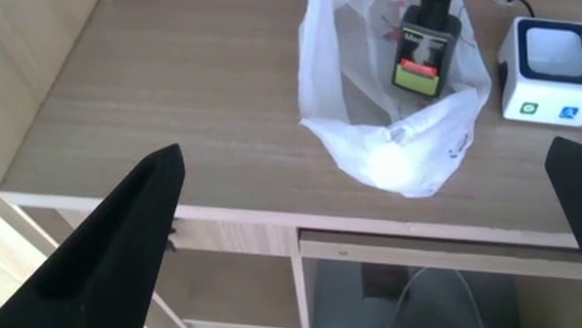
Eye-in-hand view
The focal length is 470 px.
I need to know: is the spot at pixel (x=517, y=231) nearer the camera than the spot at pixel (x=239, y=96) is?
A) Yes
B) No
A
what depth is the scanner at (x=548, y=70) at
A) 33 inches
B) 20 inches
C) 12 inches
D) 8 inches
B
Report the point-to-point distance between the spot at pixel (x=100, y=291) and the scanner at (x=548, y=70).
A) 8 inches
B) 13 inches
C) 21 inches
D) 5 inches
C
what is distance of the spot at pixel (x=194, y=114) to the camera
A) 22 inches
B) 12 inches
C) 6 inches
A
